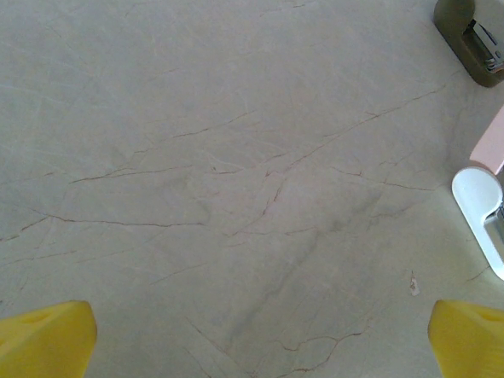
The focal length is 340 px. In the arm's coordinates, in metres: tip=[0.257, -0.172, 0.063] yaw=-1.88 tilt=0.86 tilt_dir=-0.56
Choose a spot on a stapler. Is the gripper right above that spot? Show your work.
Stapler: at (495, 217)
Going straight down, the gripper lands at: (229, 319)
Error right in the image ≈ 0.134 m
Error up in the image ≈ 0.048 m
Image right, in the arm's axes = (cos(yaw), sin(yaw)) = (cos(-1.88), sin(-1.88)) = (-0.304, -0.953)
Image up, in the arm's axes = (-sin(yaw), cos(yaw)) = (0.953, -0.304)
Move = error right × image right + error up × image up = 0.134 × (-0.304, -0.953) + 0.048 × (0.953, -0.304) = (0.005, -0.142) m
New position = tip + move = (0.257, -0.172) + (0.005, -0.142) = (0.262, -0.314) m
Distance to move = √(0.005² + (-0.142)²) = 0.142 m
Lined up (within 0.02 m)? 0.142 ≥ 0.02, so no
